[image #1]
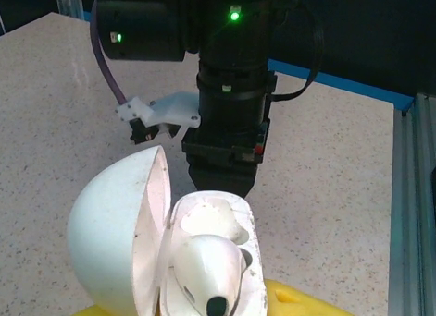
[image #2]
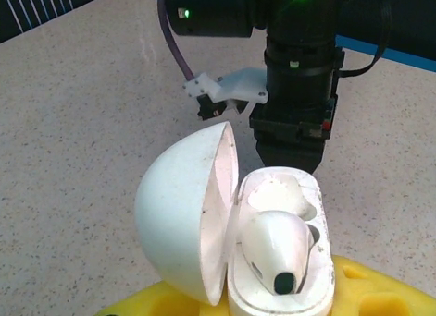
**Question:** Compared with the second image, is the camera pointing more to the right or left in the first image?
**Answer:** right

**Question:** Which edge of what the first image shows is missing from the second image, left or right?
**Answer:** right

